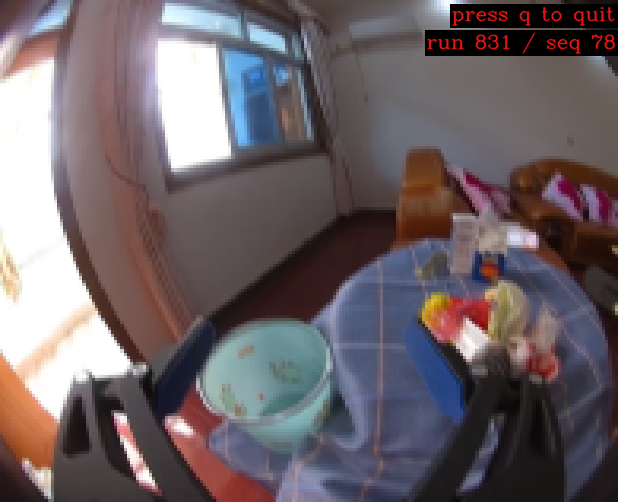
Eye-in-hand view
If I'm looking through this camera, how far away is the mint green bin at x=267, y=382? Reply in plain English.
0.471m, roughly.
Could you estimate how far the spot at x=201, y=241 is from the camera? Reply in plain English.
About 1.248m from the camera.
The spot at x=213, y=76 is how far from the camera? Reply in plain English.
Estimated at 1.179m.
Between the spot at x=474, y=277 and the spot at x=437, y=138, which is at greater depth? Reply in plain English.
The spot at x=437, y=138 is further.
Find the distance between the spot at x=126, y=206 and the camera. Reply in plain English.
Roughly 0.770m.
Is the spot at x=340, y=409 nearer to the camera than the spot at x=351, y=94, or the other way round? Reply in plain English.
It looks like the spot at x=340, y=409 is nearer.
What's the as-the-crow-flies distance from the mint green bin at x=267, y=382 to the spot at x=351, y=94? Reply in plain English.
Straight line: 2.896m.
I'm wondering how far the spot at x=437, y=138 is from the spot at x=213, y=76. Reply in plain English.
Around 2.246m.
